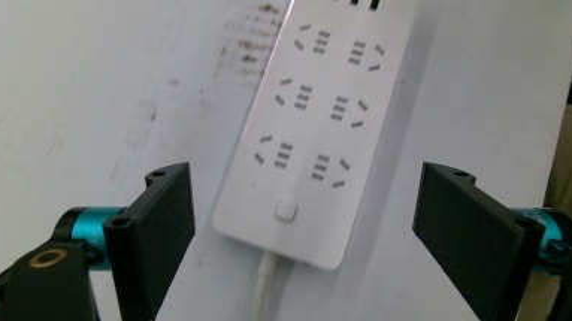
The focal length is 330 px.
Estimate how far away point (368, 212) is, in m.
0.233
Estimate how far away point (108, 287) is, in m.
0.228
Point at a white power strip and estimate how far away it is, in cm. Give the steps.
Pixel: (286, 211)
Edge pixels: (255, 98), (379, 137)
Size in pixels = sqrt((379 - 255)^2 + (137 - 98)^2) = 130 px
Real size ≈ 8.5 cm
Distance = focal length * real size / size in pixels = 330 * 8.5 / 130 = 21.6 cm
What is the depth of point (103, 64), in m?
0.253
